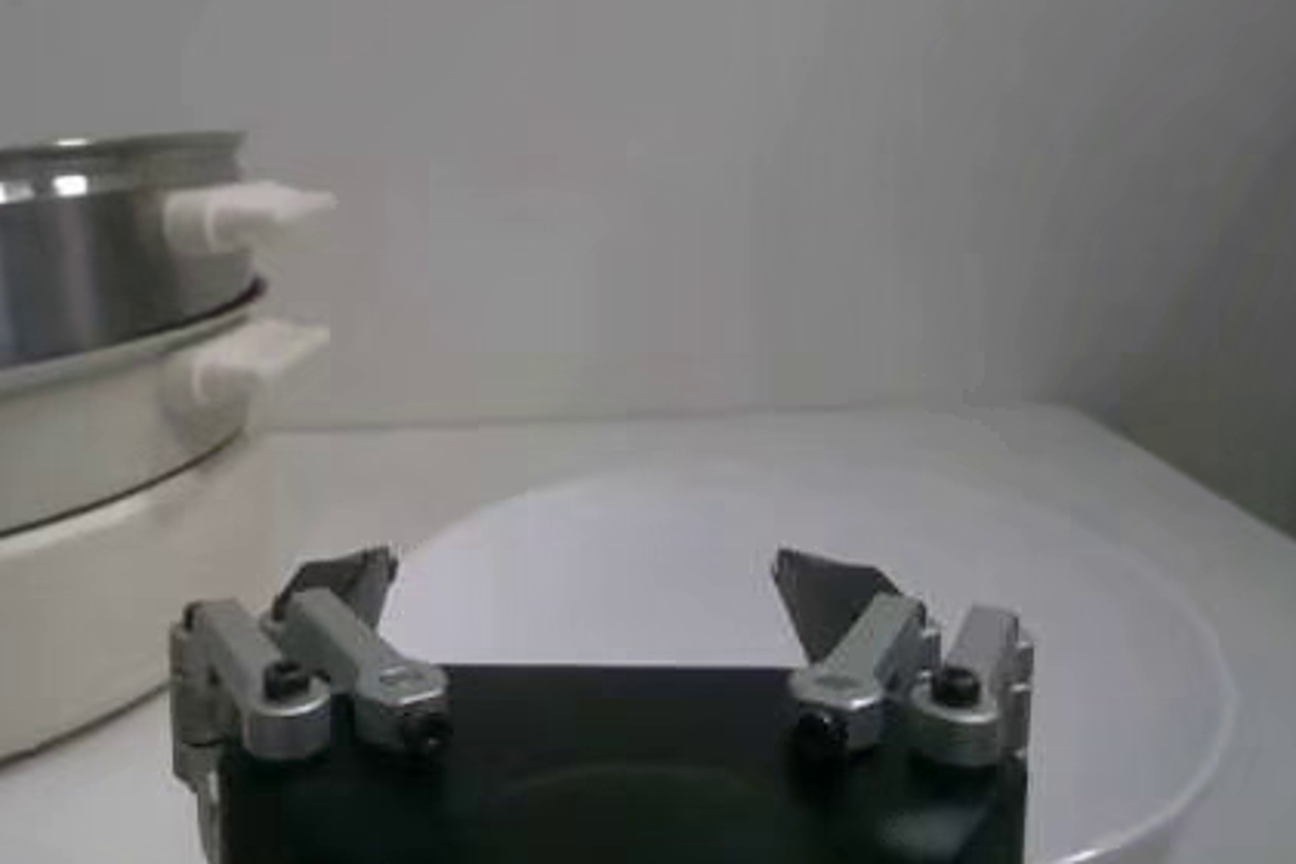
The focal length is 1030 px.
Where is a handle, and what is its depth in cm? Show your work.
Location: (223, 217)
Endpoints: (164, 226), (335, 204)
Apparent size = √((335 - 164)² + (226 - 204)²) = 172 px
True size ≈ 6.9 cm
Distance from the camera = focal length × true size / apparent size = 1030 × 6.9 / 172 = 41.3 cm
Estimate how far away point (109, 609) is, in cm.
38.1
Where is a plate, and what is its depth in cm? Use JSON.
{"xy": [606, 569], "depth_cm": 47.5}
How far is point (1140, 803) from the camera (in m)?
0.28
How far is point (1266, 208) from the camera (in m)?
0.70
